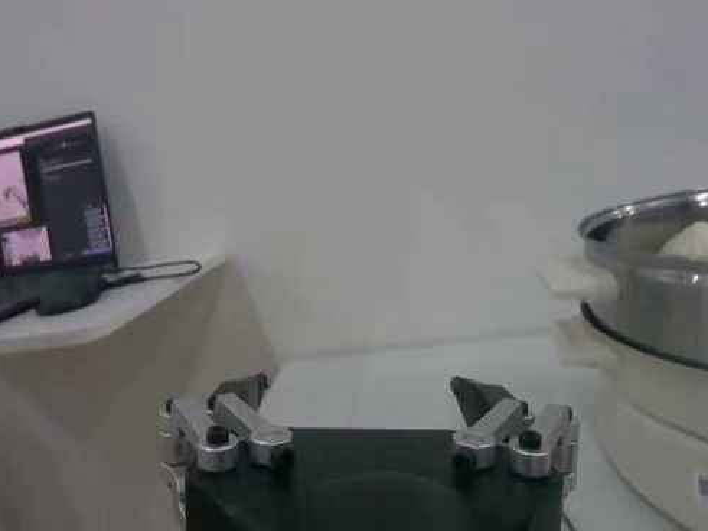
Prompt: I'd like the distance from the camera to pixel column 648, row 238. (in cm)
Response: Its depth is about 47.9 cm.

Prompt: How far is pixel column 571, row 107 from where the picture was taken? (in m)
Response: Approximately 0.668 m.

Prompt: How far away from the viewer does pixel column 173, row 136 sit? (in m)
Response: It's roughly 0.758 m from the lens.

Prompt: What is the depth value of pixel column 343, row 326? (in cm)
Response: Around 78.6 cm.

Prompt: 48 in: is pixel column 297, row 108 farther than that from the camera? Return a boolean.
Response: False

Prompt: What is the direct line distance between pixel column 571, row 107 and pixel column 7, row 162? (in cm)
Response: Roughly 88.9 cm in a straight line.

